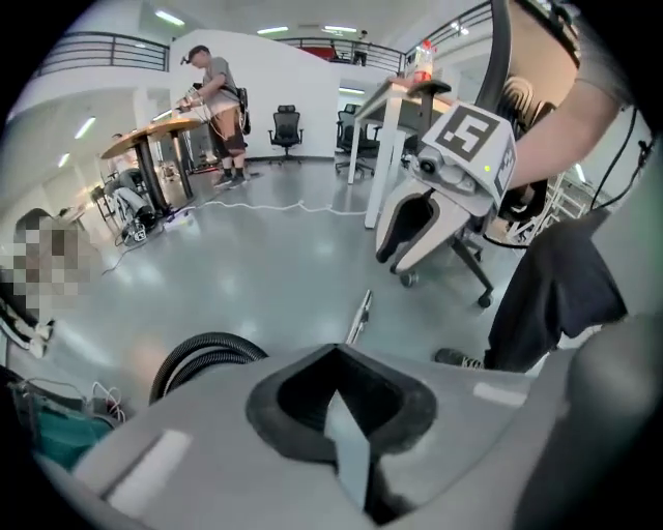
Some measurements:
Determine whether the spot at pixel [291, 135] or the spot at pixel [311, 340] is closer to the camera.
spot at pixel [311, 340]
What is the distance between the camera and the spot at pixel [314, 153]? (Unit: centimeters)
307.8
what's the real distance the spot at pixel [291, 135] to the spot at pixel [298, 262]
(Unit: centimeters)
328.0
Depth of the spot at pixel [194, 301] from the viewer? (Unit: centimeters)
45.4
